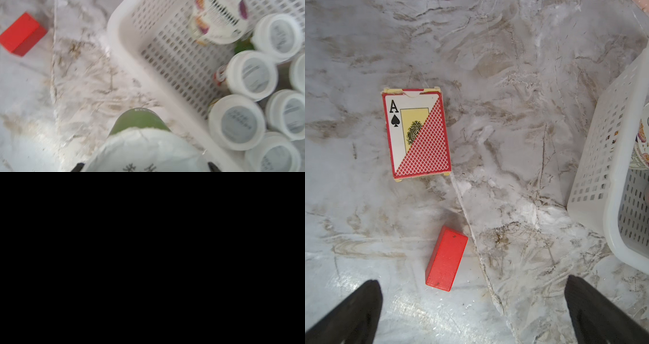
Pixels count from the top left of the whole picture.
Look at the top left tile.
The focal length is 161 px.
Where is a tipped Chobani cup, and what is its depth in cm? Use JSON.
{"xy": [218, 16], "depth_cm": 25.4}
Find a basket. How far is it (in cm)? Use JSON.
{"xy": [116, 23], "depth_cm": 18.8}
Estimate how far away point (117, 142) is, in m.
0.071
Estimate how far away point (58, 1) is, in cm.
28.4
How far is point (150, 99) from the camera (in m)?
0.294
